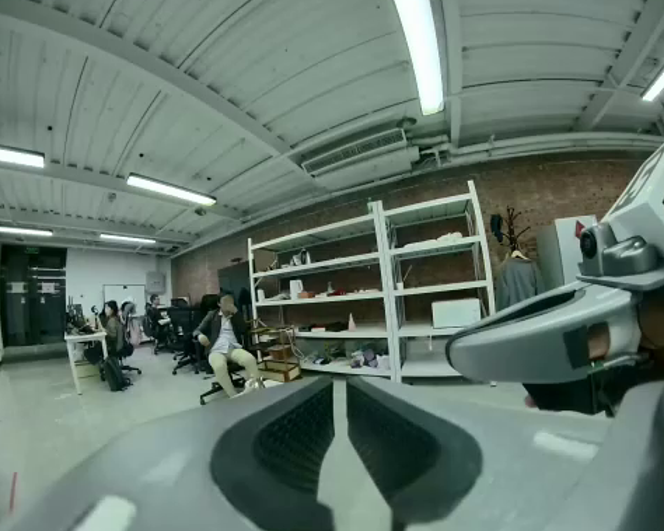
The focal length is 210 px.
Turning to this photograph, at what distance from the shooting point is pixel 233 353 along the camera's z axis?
202.3 centimetres

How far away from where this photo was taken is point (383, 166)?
2438mm

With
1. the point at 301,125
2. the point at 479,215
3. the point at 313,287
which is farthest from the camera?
the point at 313,287

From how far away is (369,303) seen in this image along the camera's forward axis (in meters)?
2.833

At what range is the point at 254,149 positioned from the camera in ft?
7.590

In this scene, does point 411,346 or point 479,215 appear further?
point 411,346

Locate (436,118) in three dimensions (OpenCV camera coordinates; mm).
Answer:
(1152, -1659, 1962)

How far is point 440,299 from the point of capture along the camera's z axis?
2459 mm

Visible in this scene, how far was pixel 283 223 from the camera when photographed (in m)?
3.598

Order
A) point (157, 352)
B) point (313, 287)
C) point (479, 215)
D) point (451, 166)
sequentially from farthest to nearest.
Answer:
1. point (157, 352)
2. point (313, 287)
3. point (451, 166)
4. point (479, 215)

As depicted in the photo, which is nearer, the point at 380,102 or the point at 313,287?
the point at 380,102

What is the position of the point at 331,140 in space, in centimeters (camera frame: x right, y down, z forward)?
(-1.4, -150.1, 234.8)

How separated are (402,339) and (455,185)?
2.057 metres

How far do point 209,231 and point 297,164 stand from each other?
333.7cm

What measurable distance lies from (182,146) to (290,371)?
2950 mm

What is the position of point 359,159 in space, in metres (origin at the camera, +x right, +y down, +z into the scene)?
(0.321, -1.279, 2.383)

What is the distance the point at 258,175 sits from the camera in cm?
293.5

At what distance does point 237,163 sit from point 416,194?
7.839 ft

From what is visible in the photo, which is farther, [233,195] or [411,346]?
[233,195]

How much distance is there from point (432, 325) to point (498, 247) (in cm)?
123.7

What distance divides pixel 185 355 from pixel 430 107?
4592 mm

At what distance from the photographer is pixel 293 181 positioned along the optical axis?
3.226 metres

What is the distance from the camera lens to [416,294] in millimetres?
2598
